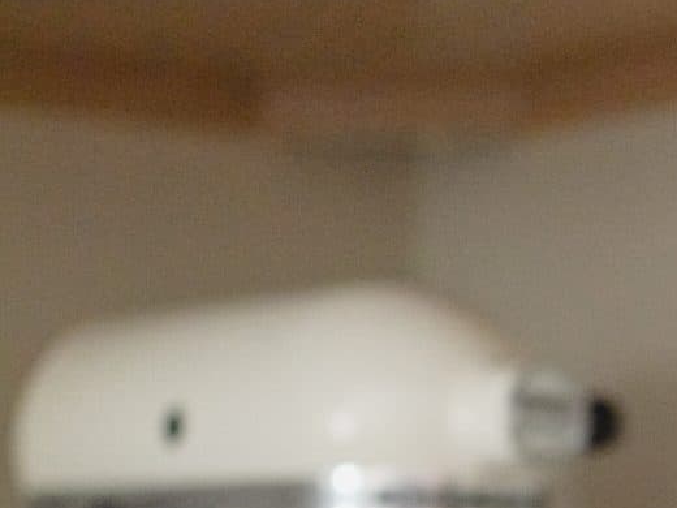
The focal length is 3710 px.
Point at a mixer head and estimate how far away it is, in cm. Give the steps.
Position in the image: (296, 464)
Opposite edges: (20, 469), (612, 434)
Apparent size = sqrt((612 - 20)^2 + (469 - 434)^2) = 593 px
Physical size ≈ 22.3 cm
Depth = focal length * physical size / apparent size = 3710 * 22.3 / 593 = 139.5 cm
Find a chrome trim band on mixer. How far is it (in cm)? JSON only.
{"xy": [277, 503], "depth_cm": 139.3}
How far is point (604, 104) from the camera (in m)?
1.680
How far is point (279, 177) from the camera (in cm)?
176.4
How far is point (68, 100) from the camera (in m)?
1.647
